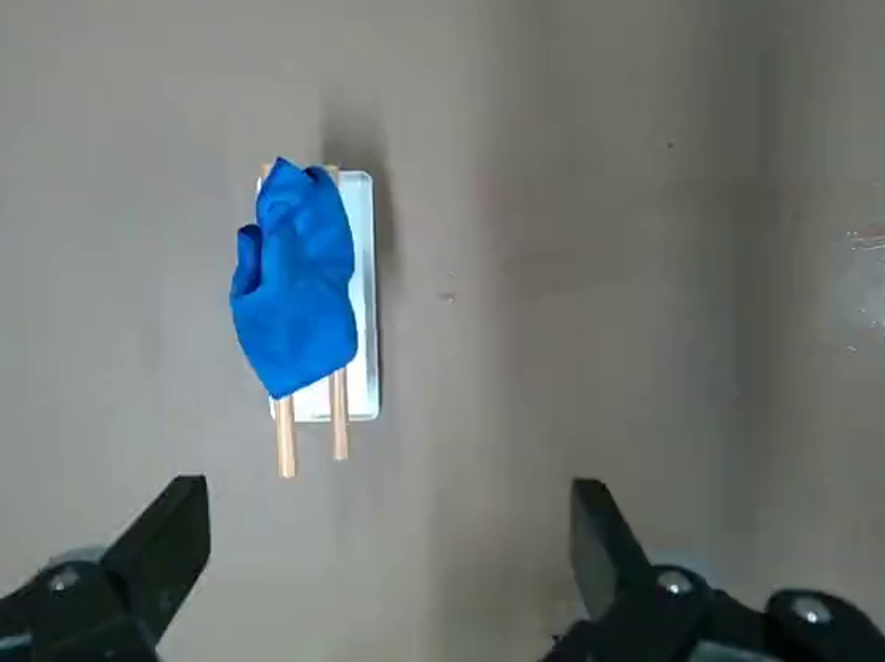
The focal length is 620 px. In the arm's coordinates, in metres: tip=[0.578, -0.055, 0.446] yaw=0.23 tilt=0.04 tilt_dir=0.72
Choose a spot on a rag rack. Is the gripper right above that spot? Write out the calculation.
Rag rack: pixel (340, 414)
Spot straight below the gripper: (408, 290)
Gap right in the image ≈ -0.061 m
Gap up in the image ≈ -0.107 m
Image right, in the arm's axes = (cos(yaw), sin(yaw)) = (cos(0.23), sin(0.23)) = (0.974, 0.228)
Image up, in the arm's axes = (-sin(yaw), cos(yaw)) = (-0.228, 0.974)
Move = gap right * image right + gap up * image up = -0.061 * (0.974, 0.228) + (-0.107) * (-0.228, 0.974) = (-0.035, -0.118) m
Target = tip + move = (0.578, -0.055) + (-0.035, -0.118) = (0.543, -0.173) m
Distance to move = sqrt((-0.035)^2 + (-0.118)^2) = 0.123 m
Lined up (within 0.02 m)? 0.123 >= 0.02, so no
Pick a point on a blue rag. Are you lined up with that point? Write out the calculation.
Blue rag: pixel (298, 299)
Spot straight below the gripper: (408, 290)
Gap right in the image ≈ -0.074 m
Gap up in the image ≈ 0.012 m
Image right, in the arm's axes = (cos(yaw), sin(yaw)) = (cos(0.23), sin(0.23)) = (0.974, 0.228)
Image up, in the arm's axes = (-sin(yaw), cos(yaw)) = (-0.228, 0.974)
Move = gap right * image right + gap up * image up = -0.074 * (0.974, 0.228) + 0.012 * (-0.228, 0.974) = (-0.075, -0.005) m
Target = tip + move = (0.578, -0.055) + (-0.075, -0.005) = (0.503, -0.060) m
Distance to move = sqrt((-0.075)^2 + (-0.005)^2) = 0.075 m
Lined up (within 0.02 m)? 0.075 >= 0.02, so no
